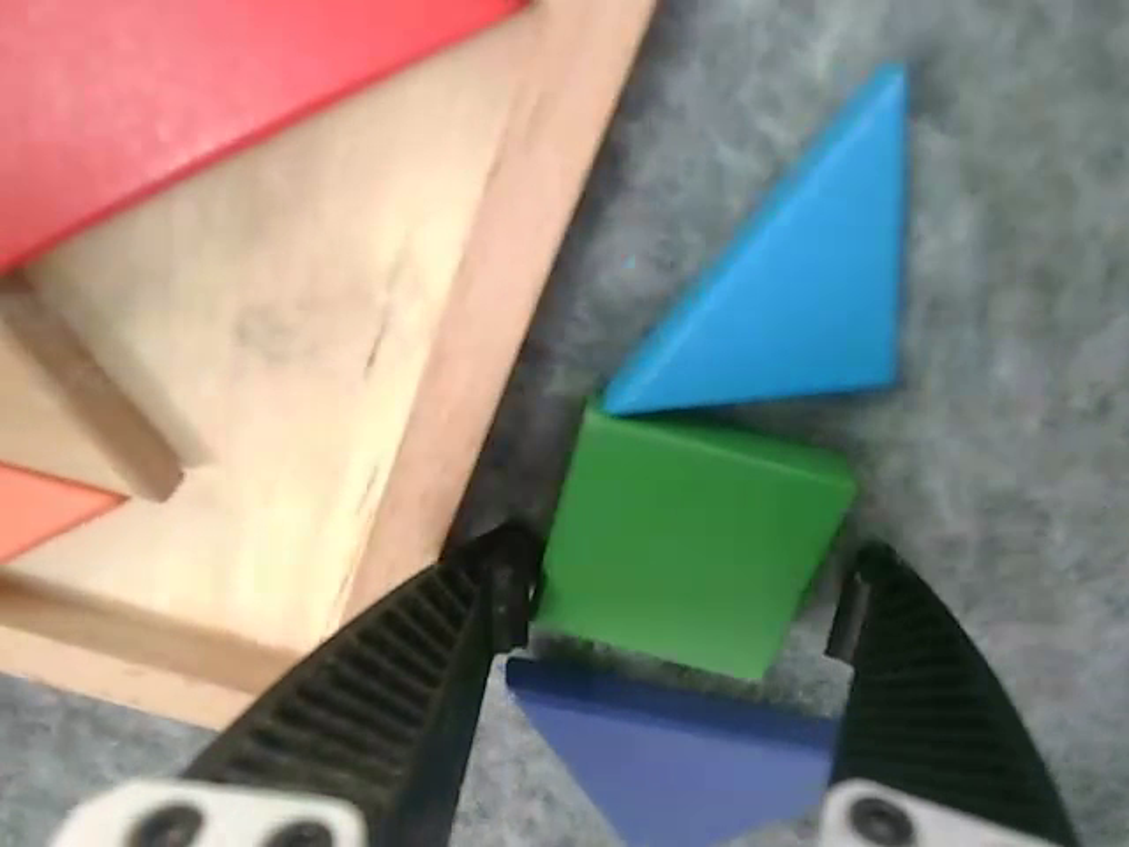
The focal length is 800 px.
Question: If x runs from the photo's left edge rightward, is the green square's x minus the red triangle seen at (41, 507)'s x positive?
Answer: yes

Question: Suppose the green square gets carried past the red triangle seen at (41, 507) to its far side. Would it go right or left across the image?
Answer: left

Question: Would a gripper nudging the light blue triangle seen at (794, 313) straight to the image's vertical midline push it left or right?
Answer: left

